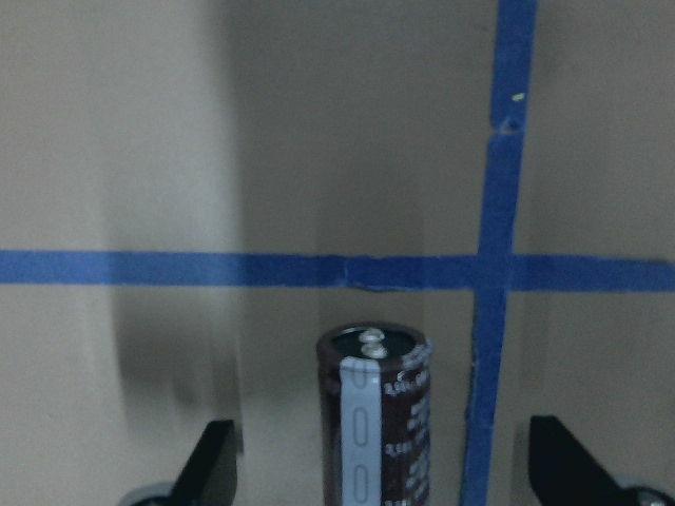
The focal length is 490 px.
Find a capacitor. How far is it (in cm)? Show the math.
Position in the image: (373, 364)
Edge pixels: (322, 414), (428, 414)
Apparent size = 428 - 322 = 106 px
Real size ≈ 3.0 cm
Depth = focal length * real size / apparent size = 490 * 3.0 / 106 = 13.9 cm
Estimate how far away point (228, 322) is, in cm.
15.0
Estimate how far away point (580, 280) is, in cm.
14.9
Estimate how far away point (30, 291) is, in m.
0.15
